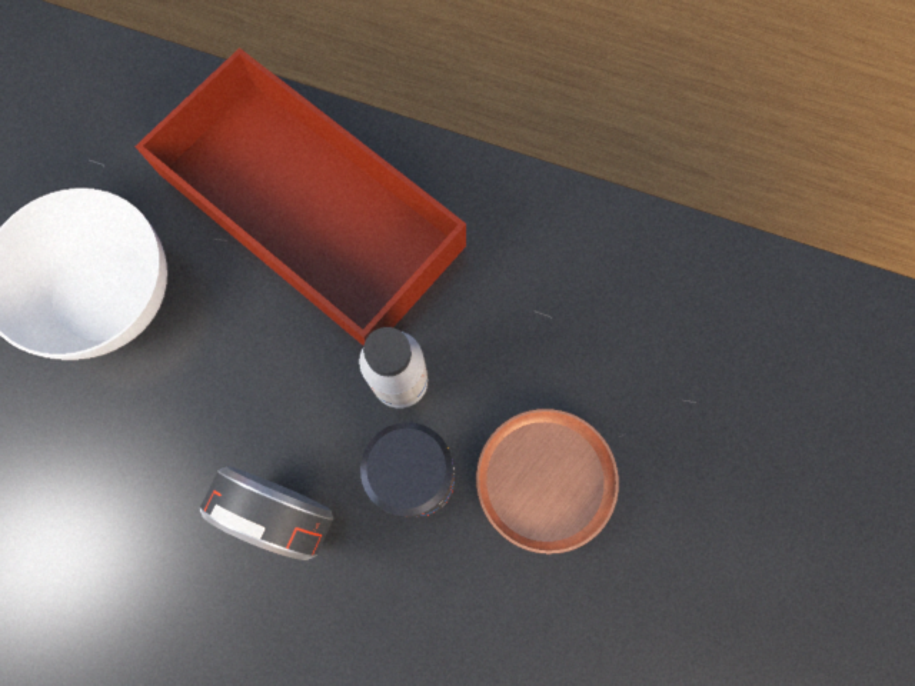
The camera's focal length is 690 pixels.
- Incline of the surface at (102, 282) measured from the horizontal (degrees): 0°
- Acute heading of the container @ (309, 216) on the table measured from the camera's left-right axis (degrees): 40°
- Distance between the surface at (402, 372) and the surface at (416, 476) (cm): 9 cm
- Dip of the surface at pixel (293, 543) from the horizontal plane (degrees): 47°
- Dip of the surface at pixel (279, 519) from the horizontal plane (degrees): 25°
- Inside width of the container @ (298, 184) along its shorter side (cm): 11 cm
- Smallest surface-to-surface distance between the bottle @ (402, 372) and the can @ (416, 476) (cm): 3 cm
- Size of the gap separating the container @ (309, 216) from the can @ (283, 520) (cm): 12 cm
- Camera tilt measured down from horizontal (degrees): 76°
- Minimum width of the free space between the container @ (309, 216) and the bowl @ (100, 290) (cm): 4 cm
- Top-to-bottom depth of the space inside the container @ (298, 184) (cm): 4 cm
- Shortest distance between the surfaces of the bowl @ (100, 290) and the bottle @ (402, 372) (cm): 16 cm
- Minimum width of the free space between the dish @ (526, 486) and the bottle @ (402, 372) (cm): 6 cm
